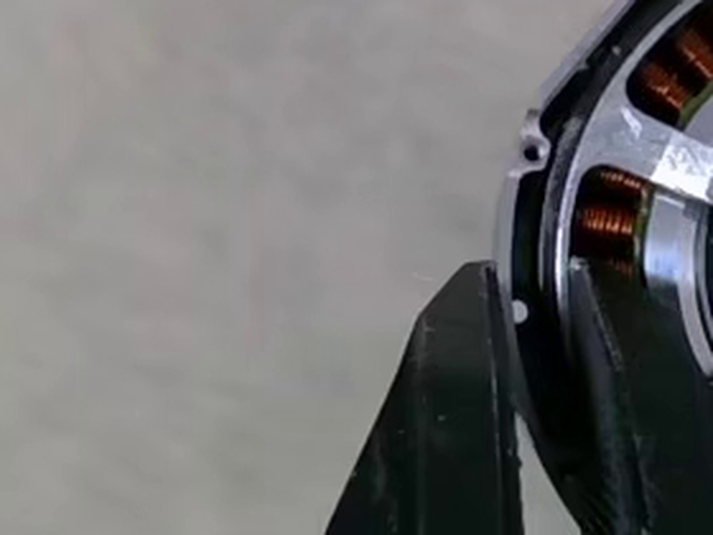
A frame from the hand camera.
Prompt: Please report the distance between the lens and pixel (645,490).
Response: Roughly 0.069 metres

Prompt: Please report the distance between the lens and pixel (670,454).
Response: Roughly 0.072 metres

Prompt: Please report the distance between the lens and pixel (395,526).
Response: Roughly 0.069 metres

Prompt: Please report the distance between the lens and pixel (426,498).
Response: Roughly 0.069 metres

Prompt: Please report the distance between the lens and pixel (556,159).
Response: Roughly 0.097 metres

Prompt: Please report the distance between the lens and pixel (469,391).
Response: Roughly 0.077 metres

